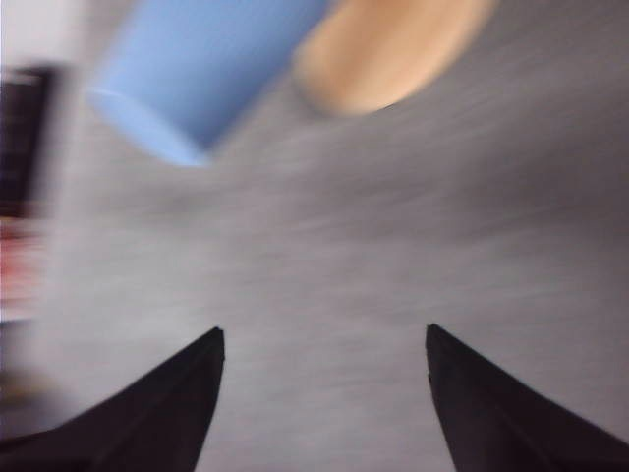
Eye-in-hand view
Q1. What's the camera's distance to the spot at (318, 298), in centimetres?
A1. That's 32.6 cm.

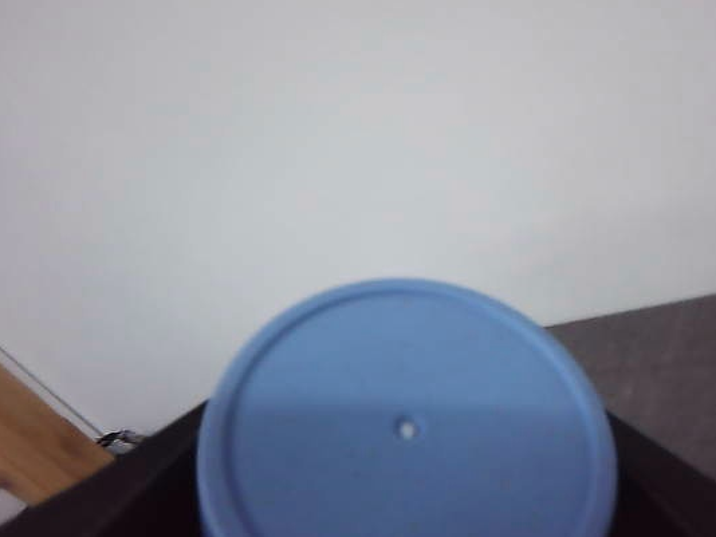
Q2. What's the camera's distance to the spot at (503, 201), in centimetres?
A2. That's 53.8 cm.

